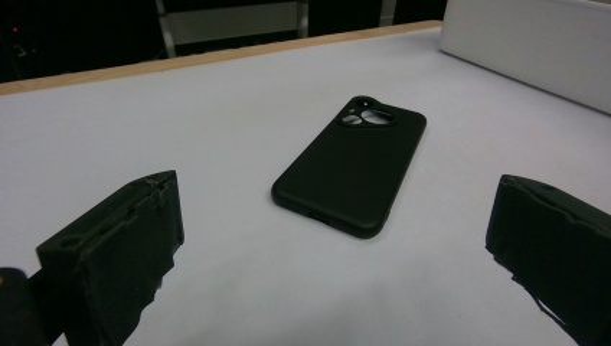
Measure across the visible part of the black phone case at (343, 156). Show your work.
Real size ≈ 7.4 cm
Opposite edges: (311, 143), (401, 181)
Size in pixels = √((401 - 311)² + (181 - 143)²) = 98 px
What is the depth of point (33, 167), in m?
0.229
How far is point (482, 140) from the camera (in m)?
0.278
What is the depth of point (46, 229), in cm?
18.6
